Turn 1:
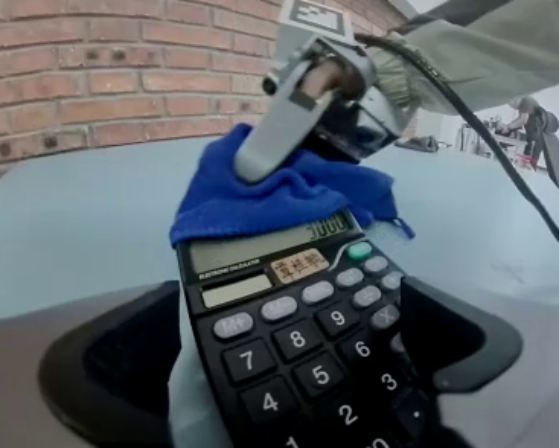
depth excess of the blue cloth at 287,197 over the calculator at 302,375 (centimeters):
4
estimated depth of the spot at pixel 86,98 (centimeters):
37
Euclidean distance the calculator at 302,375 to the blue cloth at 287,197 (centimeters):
9
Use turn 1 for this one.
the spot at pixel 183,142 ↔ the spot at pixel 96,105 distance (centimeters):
22
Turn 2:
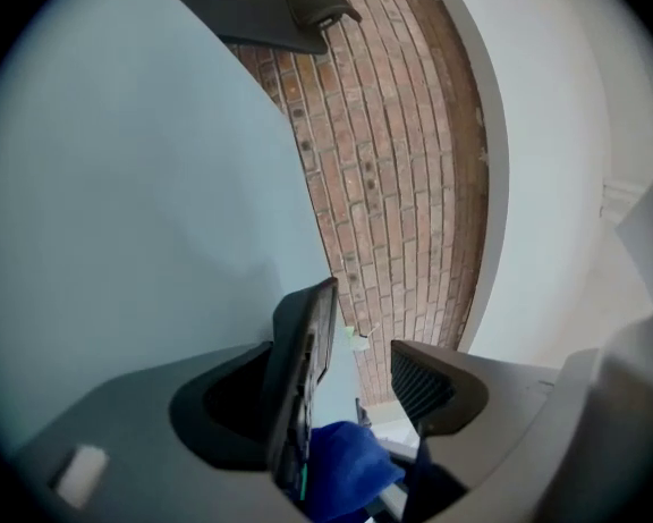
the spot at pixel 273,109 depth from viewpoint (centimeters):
29
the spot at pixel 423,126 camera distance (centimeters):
43
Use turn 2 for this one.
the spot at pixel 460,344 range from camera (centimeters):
83
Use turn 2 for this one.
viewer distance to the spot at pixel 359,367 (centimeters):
98
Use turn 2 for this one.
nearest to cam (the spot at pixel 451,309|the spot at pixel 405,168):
spot at pixel 405,168
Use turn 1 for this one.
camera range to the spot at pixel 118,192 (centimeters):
27
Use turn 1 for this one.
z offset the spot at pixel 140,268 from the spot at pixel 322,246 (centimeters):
4
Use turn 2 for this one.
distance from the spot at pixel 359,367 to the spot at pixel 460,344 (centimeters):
66
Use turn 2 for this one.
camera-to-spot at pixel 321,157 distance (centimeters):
49
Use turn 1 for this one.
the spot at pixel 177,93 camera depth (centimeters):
49
